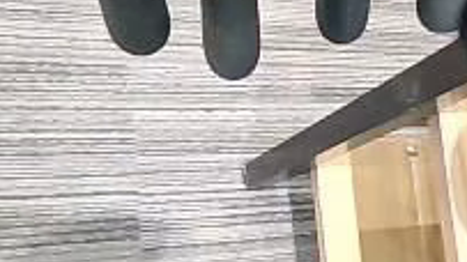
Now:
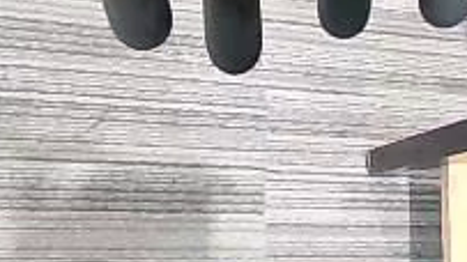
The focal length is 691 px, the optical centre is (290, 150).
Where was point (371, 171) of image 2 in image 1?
[248, 184]
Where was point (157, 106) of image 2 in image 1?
[15, 138]
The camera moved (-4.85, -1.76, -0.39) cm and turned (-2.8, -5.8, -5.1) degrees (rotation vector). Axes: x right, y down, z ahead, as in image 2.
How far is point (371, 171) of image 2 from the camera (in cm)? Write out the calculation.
In image 1: (248, 184)
Lens distortion: small
Without the rotation = (248, 184) rotated by (2.8, 5.8, 5.1) degrees = (317, 149)
Parallax in x = 317 - 371 = -54 px
Pixels from centre = 317 - 290 = 27 px
Depth = (focal length * move right - pixels from centre * move ahead) / parallax = (691 * (-4.85) - 27 * (-0.39)) / (-54) = (-3351.35 - (-10.53)) / (-54) = -3340.82 / (-54) = 61.9 cm
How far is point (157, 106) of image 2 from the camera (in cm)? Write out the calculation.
In image 1: (15, 138)
Lens distortion: small
Without the rotation = (15, 138) rotated by (2.8, 5.8, 5.1) degrees = (96, 85)
Parallax in x = 96 - 157 = -61 px
Pixels from centre = 96 - 290 = -194 px
Depth = (focal length * move right - pixels from centre * move ahead) / parallax = (691 * (-4.85) - (-194) * (-0.39)) / (-61) = (-3351.35 - 75.66) / (-61) = -3427.01 / (-61) = 56.2 cm
